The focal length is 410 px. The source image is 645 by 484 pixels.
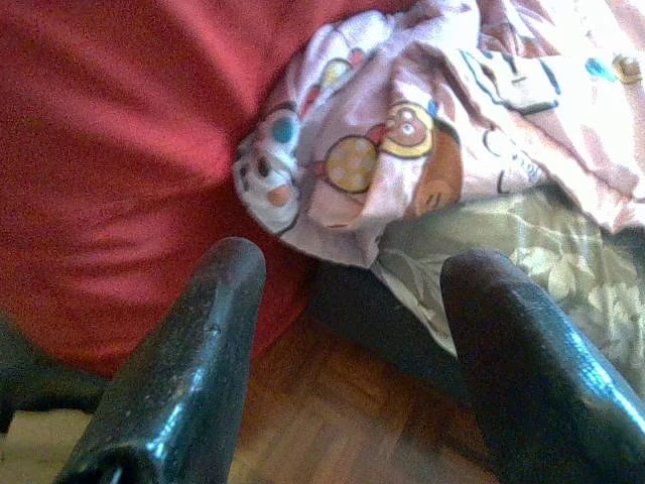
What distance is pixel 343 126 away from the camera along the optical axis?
46.6 centimetres

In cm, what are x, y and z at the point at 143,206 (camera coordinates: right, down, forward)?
(-15.1, -3.5, 34.5)

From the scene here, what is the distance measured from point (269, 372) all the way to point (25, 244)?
21.24 inches

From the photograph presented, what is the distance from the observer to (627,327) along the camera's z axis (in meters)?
0.456

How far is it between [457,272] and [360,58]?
47.4 centimetres

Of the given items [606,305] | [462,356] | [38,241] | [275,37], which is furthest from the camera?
[606,305]

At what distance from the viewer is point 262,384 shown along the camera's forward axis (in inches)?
29.64

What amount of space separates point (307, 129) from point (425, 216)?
17.1cm

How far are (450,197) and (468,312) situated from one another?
377 millimetres

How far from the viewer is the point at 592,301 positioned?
459 mm

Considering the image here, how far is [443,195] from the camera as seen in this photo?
1.448ft

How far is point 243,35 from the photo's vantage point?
1.057 feet

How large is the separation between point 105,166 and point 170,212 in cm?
11.0

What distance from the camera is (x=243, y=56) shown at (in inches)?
13.60

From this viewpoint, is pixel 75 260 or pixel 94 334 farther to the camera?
pixel 94 334

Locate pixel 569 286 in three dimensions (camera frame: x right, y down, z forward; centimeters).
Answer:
(28.0, 4.4, 46.2)

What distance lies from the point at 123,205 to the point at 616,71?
2.117 ft

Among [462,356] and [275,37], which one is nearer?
[462,356]

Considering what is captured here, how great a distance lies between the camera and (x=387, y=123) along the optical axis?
0.444m

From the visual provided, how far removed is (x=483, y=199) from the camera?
1.559 feet

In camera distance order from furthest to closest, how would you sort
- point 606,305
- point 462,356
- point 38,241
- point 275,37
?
point 606,305 > point 275,37 > point 38,241 > point 462,356

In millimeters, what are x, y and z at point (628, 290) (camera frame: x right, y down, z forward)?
(341, 48, 454)

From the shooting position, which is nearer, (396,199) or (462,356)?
(462,356)
